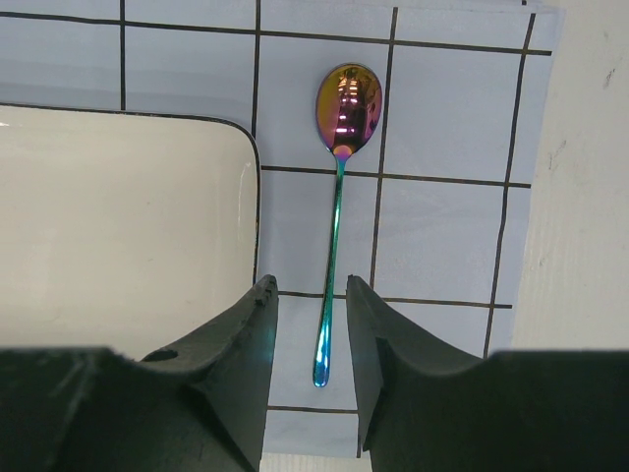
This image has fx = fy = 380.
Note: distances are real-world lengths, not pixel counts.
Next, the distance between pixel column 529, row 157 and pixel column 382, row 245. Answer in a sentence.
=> A string stretched from pixel column 529, row 157 to pixel column 382, row 245 would measure 11.0 cm.
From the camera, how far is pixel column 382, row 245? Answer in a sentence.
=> The camera is separated from pixel column 382, row 245 by 25.4 cm.
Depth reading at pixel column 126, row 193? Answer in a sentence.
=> In camera coordinates, pixel column 126, row 193 has a depth of 24.0 cm.
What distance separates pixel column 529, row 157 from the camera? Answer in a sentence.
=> In camera coordinates, pixel column 529, row 157 has a depth of 24.6 cm.
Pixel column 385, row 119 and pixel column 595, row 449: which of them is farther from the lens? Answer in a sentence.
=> Of pixel column 385, row 119 and pixel column 595, row 449, the more distant from the viewpoint is pixel column 385, row 119.
